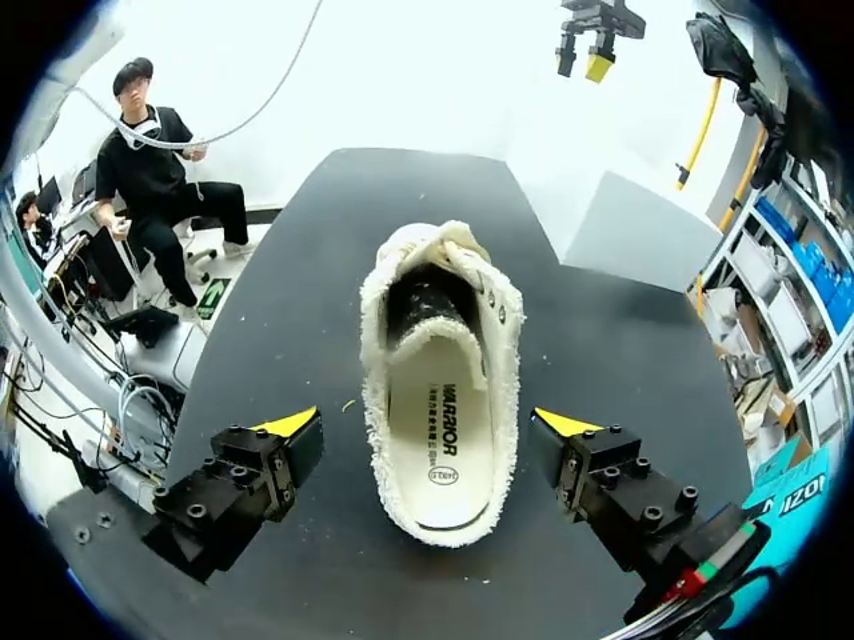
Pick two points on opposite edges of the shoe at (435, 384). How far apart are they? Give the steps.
Physical size ≈ 7.6 cm
Edges: (364, 384), (518, 384)
Apparent size = 518 - 364 = 154 px
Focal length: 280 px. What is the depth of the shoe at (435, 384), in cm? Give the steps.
Distance from the camera = focal length * physical size / apparent size = 280 * 7.6 / 154 = 13.8 cm
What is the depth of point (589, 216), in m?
0.273
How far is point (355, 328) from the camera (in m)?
0.236
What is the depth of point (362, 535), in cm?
13.5
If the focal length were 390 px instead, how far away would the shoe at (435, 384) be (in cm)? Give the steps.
Distance from the camera = focal length * physical size / apparent size = 390 * 7.6 / 154 = 19.2 cm
